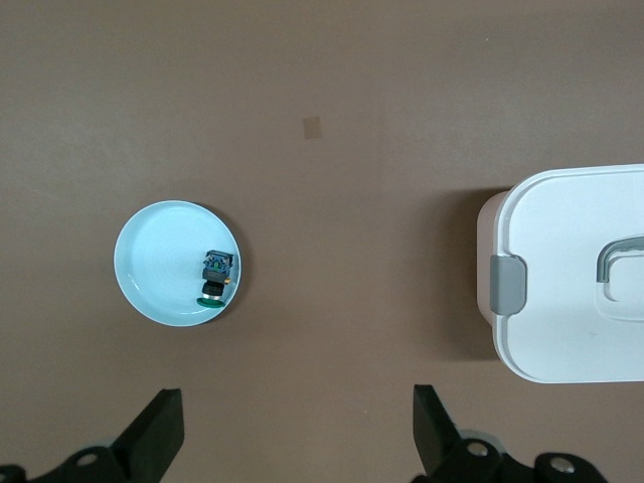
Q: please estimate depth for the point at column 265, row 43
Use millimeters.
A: roughly 534 mm
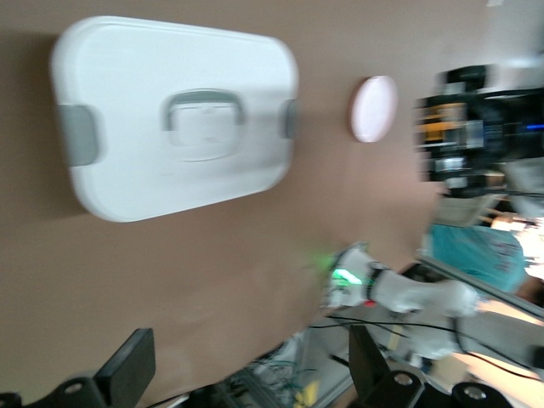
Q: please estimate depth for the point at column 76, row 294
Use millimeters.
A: roughly 567 mm
